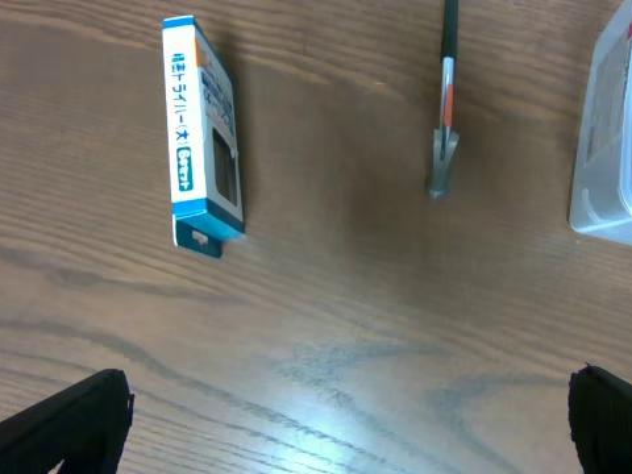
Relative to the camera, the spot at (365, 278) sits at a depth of 31.2cm.
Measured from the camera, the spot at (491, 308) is 29.6cm away.
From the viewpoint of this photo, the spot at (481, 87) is 32.6cm away.
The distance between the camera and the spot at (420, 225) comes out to 31.3cm.
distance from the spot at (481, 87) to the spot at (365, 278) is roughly 17.6cm
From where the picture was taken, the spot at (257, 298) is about 32.0cm away.
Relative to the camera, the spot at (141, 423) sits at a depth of 31.6cm.
